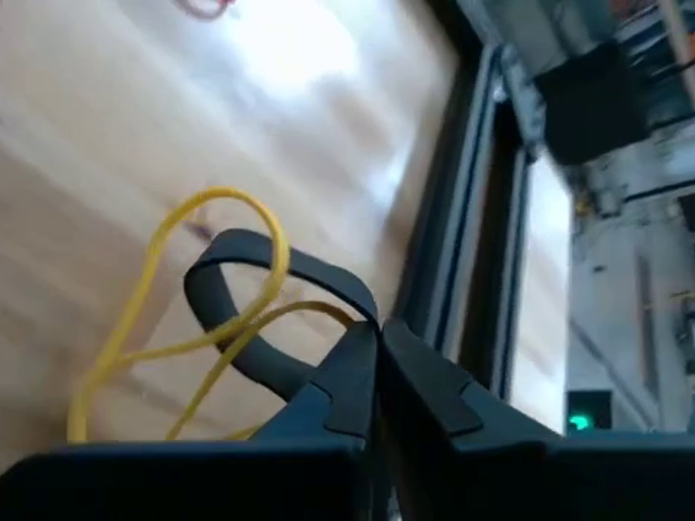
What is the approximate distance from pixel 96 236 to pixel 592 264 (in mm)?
3596

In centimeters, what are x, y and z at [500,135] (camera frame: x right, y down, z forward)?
(9.8, -8.1, 30.5)

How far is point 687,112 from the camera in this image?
9.879 ft

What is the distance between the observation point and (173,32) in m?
0.155

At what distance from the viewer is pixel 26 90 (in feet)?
0.388

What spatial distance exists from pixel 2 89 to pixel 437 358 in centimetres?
12.2

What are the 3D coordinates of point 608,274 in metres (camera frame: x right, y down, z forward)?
(1.917, 0.102, 3.478)

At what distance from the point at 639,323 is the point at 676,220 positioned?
1.783 meters

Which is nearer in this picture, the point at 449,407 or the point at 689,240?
the point at 449,407

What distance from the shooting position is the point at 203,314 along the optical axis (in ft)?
0.337

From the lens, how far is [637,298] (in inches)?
152.05

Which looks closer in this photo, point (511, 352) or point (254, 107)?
point (254, 107)

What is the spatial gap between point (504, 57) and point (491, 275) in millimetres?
162

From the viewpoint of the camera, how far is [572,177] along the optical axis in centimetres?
335.2

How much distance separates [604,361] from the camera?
2.998 meters

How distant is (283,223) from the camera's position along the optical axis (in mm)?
173

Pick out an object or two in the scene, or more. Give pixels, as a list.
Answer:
- yellow rubber band [177,313]

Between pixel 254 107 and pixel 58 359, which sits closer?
pixel 58 359
